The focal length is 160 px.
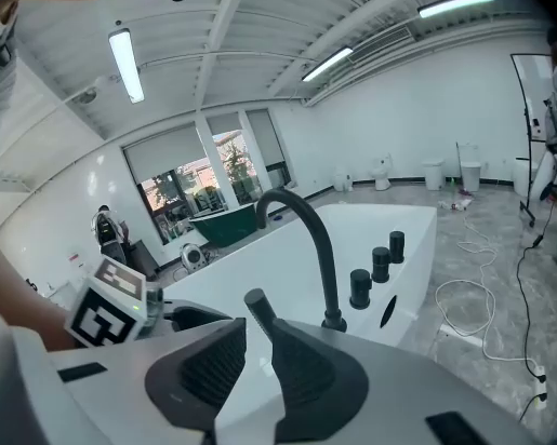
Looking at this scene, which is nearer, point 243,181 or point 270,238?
point 270,238

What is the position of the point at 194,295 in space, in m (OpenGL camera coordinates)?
(-0.439, -0.379, -0.733)

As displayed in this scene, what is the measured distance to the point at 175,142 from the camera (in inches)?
112.36

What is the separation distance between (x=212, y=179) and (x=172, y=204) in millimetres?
1006

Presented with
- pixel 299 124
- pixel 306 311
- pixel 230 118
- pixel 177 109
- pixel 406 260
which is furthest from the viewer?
pixel 299 124

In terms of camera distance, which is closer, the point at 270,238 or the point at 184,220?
the point at 270,238

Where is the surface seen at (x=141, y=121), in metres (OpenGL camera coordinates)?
(-2.486, 2.003, -2.238)

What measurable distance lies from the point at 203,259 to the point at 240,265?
1.629m

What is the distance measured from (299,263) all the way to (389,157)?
3640 millimetres

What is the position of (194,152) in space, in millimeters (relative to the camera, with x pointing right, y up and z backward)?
(-1727, 1510, -3072)

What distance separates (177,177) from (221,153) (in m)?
1.067

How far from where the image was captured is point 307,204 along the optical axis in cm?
24.5

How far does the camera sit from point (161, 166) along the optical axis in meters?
2.768

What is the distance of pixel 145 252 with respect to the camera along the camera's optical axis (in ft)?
7.800

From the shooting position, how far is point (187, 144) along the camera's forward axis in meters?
2.982

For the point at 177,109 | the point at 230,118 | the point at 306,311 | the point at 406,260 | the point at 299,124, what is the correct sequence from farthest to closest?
the point at 299,124 → the point at 230,118 → the point at 177,109 → the point at 306,311 → the point at 406,260

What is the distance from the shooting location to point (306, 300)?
98.8cm

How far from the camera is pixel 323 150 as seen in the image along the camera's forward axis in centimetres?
464.3

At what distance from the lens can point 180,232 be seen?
3.088 meters

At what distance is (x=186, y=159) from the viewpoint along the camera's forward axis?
3.013m

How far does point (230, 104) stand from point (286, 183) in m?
2.337

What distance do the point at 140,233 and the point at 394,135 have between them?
561.2 cm

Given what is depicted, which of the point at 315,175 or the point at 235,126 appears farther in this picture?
the point at 315,175
